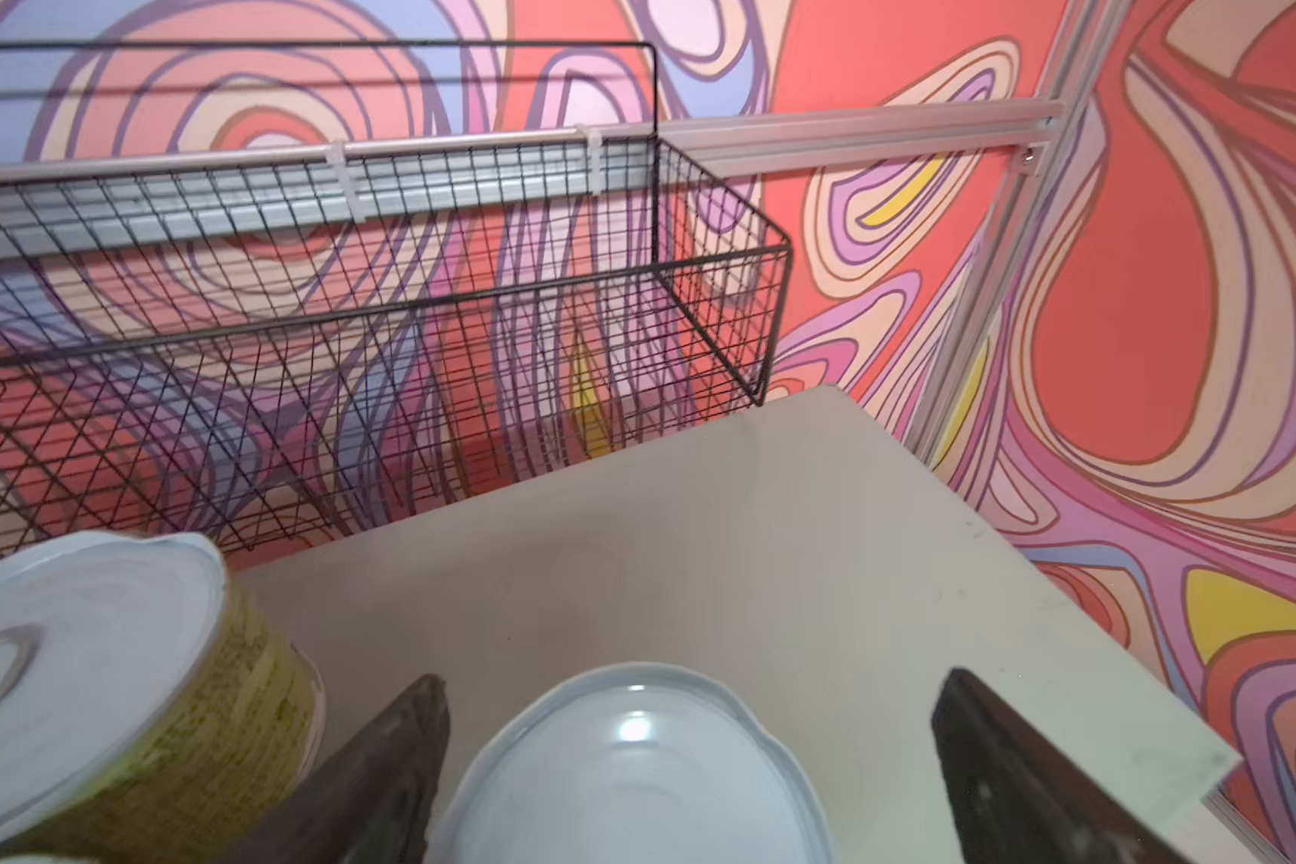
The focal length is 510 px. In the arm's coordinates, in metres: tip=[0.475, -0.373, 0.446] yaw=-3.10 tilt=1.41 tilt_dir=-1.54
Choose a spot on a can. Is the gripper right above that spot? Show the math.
Can: pixel (140, 706)
Spot straight below the gripper: (667, 860)
Error right in the image ≈ -0.116 m
Error up in the image ≈ 0.010 m
Image right, in the arm's axes = (cos(yaw), sin(yaw)) = (cos(-3.10), sin(-3.10)) = (-0.999, -0.042)
Image up, in the arm's axes = (-sin(yaw), cos(yaw)) = (0.042, -0.999)
Move = error right × image right + error up × image up = -0.116 × (-0.999, -0.042) + 0.010 × (0.042, -0.999) = (0.116, -0.005) m
New position = tip + move = (0.475, -0.373) + (0.116, -0.005) = (0.591, -0.378) m
Length of the move = √(0.116² + (-0.005)²) = 0.116 m
Lined up (within 0.02 m)? 0.116 ≥ 0.02, so no
